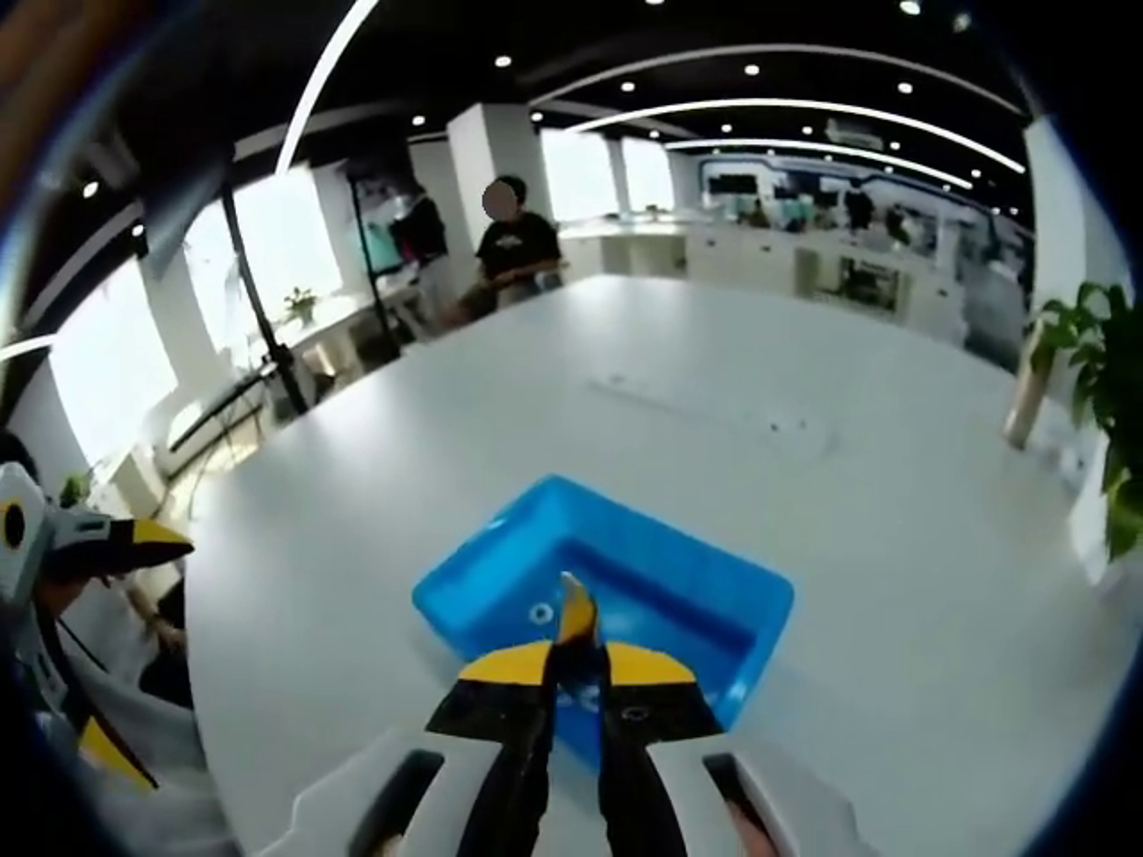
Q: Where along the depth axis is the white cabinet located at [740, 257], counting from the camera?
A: 1.922 m
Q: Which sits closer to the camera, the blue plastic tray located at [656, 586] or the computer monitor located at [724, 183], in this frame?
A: the blue plastic tray
